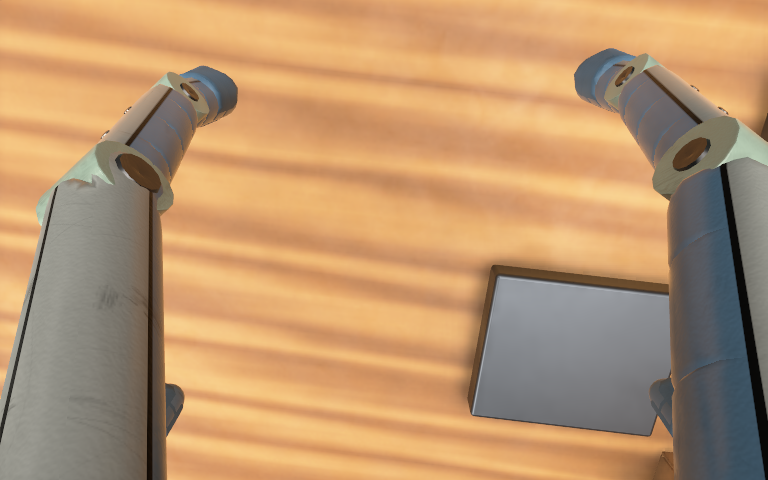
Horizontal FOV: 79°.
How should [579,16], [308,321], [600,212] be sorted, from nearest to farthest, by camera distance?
[579,16], [600,212], [308,321]

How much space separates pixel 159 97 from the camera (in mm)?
99

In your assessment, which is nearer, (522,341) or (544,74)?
(544,74)

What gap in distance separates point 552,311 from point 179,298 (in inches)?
10.34

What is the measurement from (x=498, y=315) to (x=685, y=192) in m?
0.255

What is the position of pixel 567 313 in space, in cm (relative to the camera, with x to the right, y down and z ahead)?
(12.1, 4.8, 30.7)

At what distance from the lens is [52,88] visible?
303 millimetres

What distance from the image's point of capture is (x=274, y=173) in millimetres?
312

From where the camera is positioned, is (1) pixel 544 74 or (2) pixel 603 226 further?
(2) pixel 603 226

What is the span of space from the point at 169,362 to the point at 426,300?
0.202 metres

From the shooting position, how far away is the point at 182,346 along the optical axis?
1.155 feet

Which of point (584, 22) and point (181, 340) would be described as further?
point (181, 340)

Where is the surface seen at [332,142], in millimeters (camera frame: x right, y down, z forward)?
(-34, -64, 304)

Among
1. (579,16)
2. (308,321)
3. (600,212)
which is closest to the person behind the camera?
(579,16)

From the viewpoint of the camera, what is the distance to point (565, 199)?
0.308m

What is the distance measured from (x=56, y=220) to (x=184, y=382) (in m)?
0.340

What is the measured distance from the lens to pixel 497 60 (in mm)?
286

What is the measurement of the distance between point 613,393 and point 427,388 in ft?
0.425

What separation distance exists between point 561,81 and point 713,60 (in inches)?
3.53

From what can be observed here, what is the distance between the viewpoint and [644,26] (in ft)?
0.910

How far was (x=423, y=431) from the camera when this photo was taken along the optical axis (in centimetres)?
36.4

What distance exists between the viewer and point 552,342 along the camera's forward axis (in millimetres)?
314

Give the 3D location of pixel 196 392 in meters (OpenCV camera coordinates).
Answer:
(-0.146, 0.119, 0.363)
